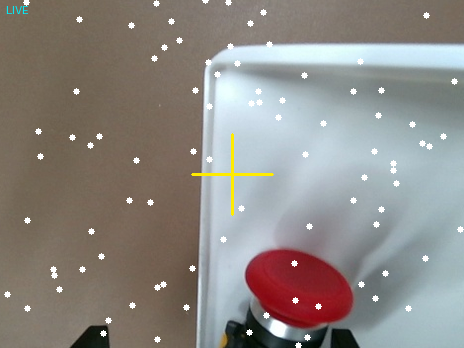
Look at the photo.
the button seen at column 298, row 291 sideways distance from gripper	Right 2.8 cm.
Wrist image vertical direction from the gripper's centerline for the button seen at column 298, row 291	Up.
